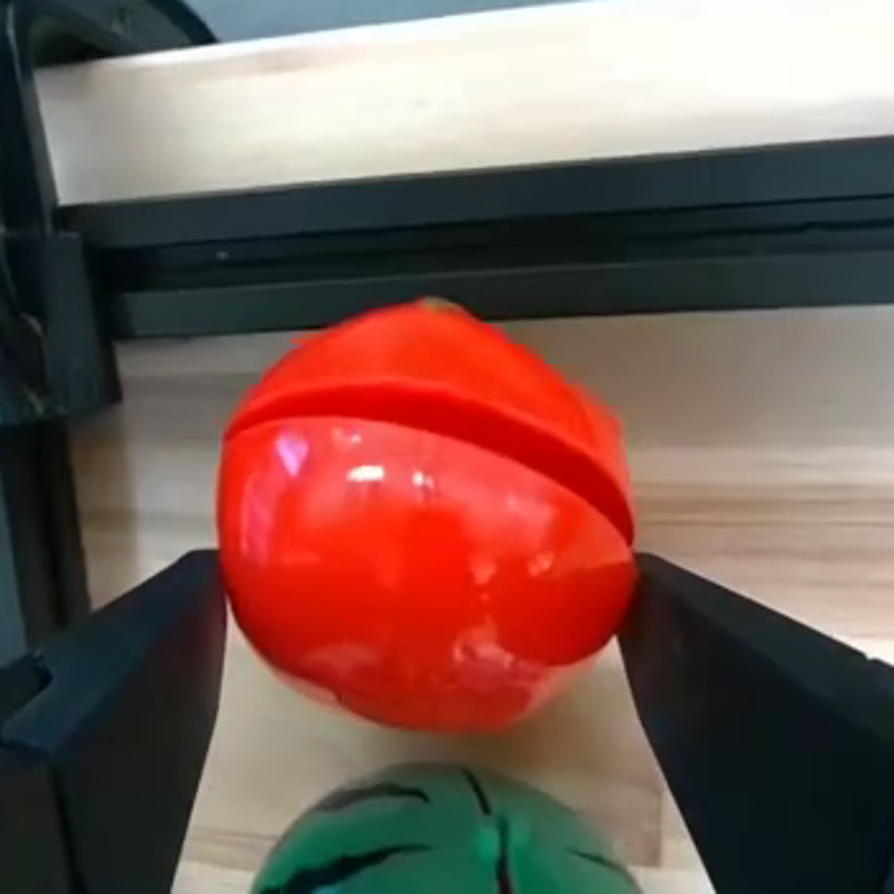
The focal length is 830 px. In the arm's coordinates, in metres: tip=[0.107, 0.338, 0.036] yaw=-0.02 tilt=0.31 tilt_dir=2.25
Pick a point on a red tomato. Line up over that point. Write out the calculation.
Red tomato: at (424, 510)
Going straight down, the gripper lands at: (424, 588)
Error right in the image ≈ 0.002 m
Error up in the image ≈ 0.014 m
Image right, in the arm's axes = (cos(yaw), sin(yaw)) = (cos(-0.02), sin(-0.02)) = (1.000, -0.020)
Image up, in the arm's axes = (-sin(yaw), cos(yaw)) = (0.020, 1.000)
Move = error right * image right + error up * image up = 0.002 * (1.000, -0.020) + 0.014 * (0.020, 1.000) = (0.002, 0.014) m
Goal = tip + move = (0.107, 0.338) + (0.002, 0.014) = (0.109, 0.352) m
Length of the move = sqrt(0.002^2 + 0.014^2) = 0.014 m
Lined up before moving (within 0.02 m)? 0.014 < 0.02, so yes
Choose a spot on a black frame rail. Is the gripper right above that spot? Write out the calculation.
Black frame rail: at (548, 220)
Going straight down, the gripper lands at: (424, 588)
Error right in the image ≈ 0.015 m
Error up in the image ≈ 0.048 m
Image right, in the arm's axes = (cos(yaw), sin(yaw)) = (cos(-0.02), sin(-0.02)) = (1.000, -0.020)
Image up, in the arm's axes = (-sin(yaw), cos(yaw)) = (0.020, 1.000)
Move = error right * image right + error up * image up = 0.015 * (1.000, -0.020) + 0.048 * (0.020, 1.000) = (0.016, 0.048) m
Goal = tip + move = (0.107, 0.338) + (0.016, 0.048) = (0.123, 0.386) m
Length of the move = sqrt(0.016^2 + 0.048^2) = 0.051 m
Lined up (within 0.02 m)? 0.051 >= 0.02, so no
